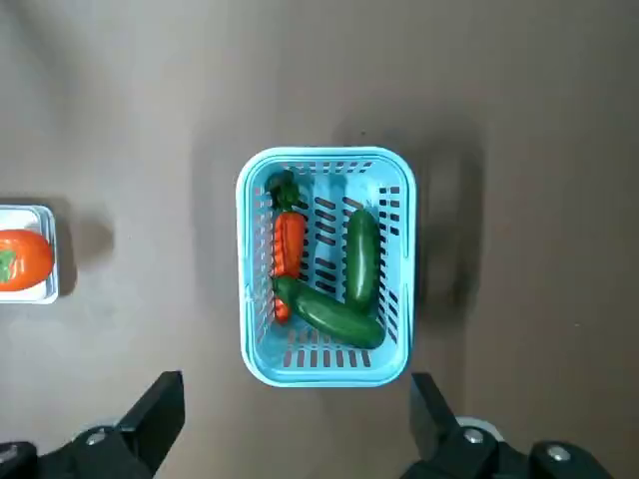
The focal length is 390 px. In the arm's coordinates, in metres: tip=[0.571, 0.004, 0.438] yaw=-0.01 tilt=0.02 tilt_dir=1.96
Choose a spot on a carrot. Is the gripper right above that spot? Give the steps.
Carrot: at (288, 248)
Where the gripper would land: (318, 248)
Error right in the picture ~ -0.042 m
Error up in the picture ~ 0.005 m
Picture right, in the arm's axes = (cos(yaw), sin(yaw)) = (cos(-0.01), sin(-0.01)) = (1.000, -0.010)
Picture up, in the arm's axes = (-sin(yaw), cos(yaw)) = (0.010, 1.000)
Move = error right * picture right + error up * picture up = -0.042 * (1.000, -0.010) + 0.005 * (0.010, 1.000) = (-0.042, 0.005) m
Target = tip + move = (0.571, 0.004) + (-0.042, 0.005) = (0.529, 0.009) m
Length of the move = sqrt((-0.042)**2 + 0.005**2) = 0.042 m
Lined up (within 0.02 m)? 0.042 >= 0.02, so no
